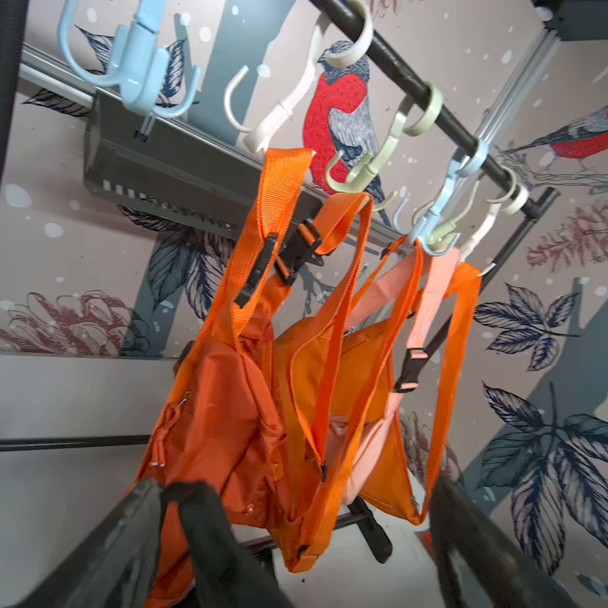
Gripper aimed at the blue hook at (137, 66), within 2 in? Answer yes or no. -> no
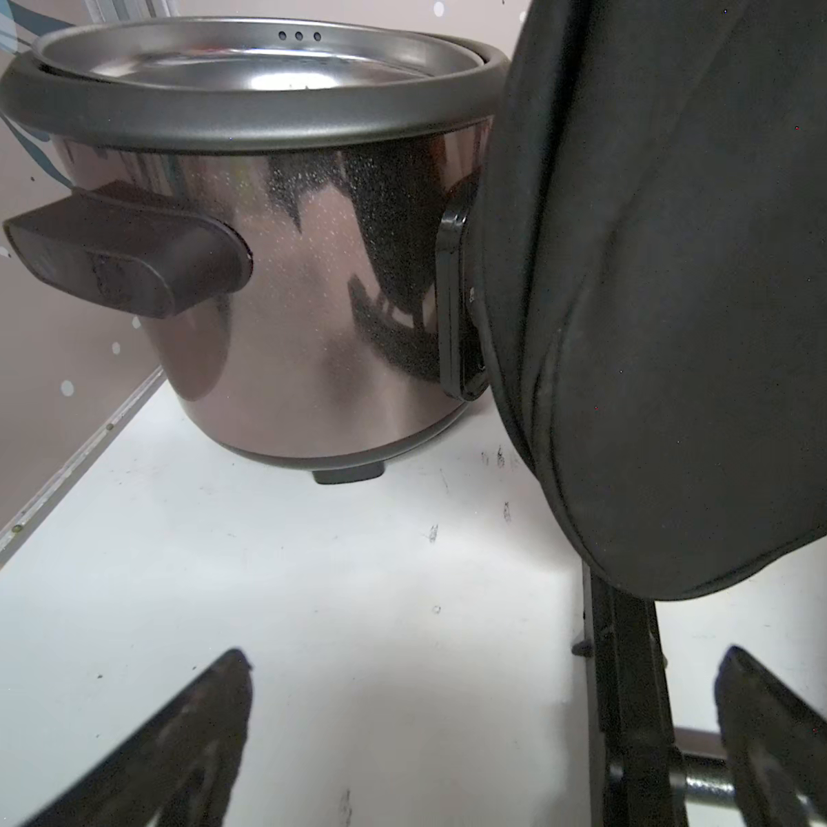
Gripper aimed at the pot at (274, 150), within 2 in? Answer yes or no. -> no
